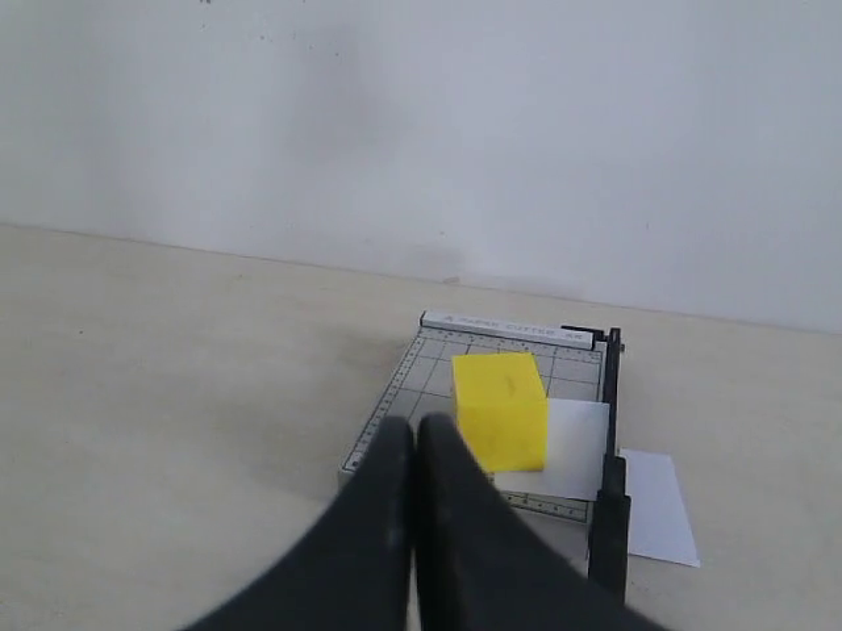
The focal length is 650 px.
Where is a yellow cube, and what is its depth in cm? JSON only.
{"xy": [497, 388], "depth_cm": 45.0}
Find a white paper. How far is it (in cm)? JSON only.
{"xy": [659, 529], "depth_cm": 46.4}
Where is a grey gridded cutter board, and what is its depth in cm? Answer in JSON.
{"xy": [569, 355], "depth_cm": 59.0}
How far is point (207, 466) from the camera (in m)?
0.529
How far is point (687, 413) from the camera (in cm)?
57.3
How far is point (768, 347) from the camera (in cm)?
66.0
